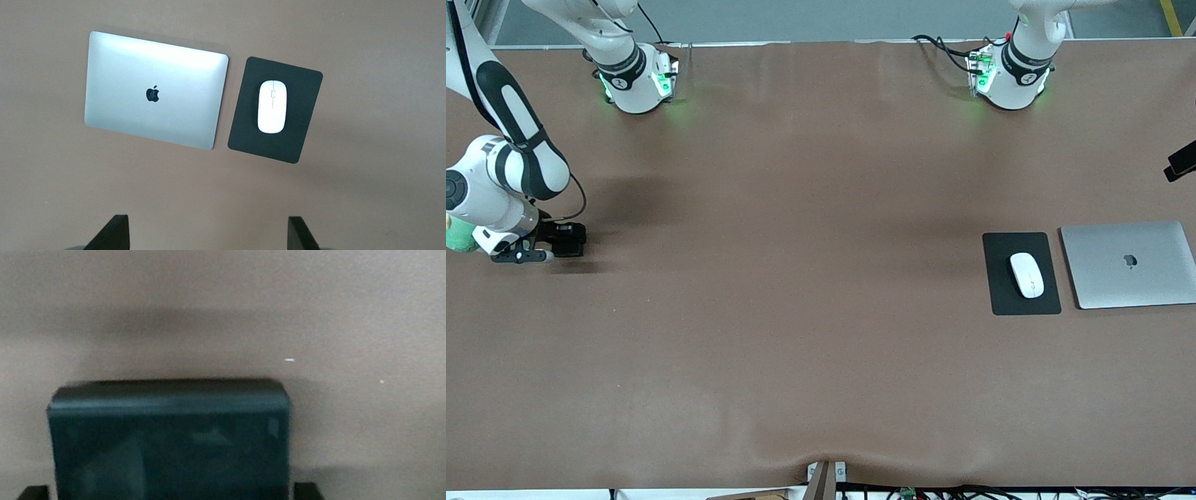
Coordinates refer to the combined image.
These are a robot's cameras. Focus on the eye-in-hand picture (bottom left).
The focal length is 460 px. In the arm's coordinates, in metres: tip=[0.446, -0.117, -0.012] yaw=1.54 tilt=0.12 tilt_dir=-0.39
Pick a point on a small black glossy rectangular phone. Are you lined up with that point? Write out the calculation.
Small black glossy rectangular phone: at (170, 459)
Where the gripper would land: (171, 497)
Gap right in the picture ≈ 0.003 m
Gap up in the picture ≈ 0.030 m
Picture right, in the arm's axes = (cos(yaw), sin(yaw)) = (cos(1.54), sin(1.54)) = (0.031, 1.000)
Picture up, in the arm's axes = (-sin(yaw), cos(yaw)) = (-1.000, 0.031)
Move = gap right × picture right + gap up × picture up = 0.003 × (0.031, 1.000) + 0.030 × (-1.000, 0.031) = (-0.030, 0.004) m
New position = tip + move = (0.446, -0.117) + (-0.030, 0.004) = (0.416, -0.113) m
Length of the move = √((-0.030)² + 0.004²) = 0.030 m
Lined up (within 0.02 m)? 0.030 ≥ 0.02, so no
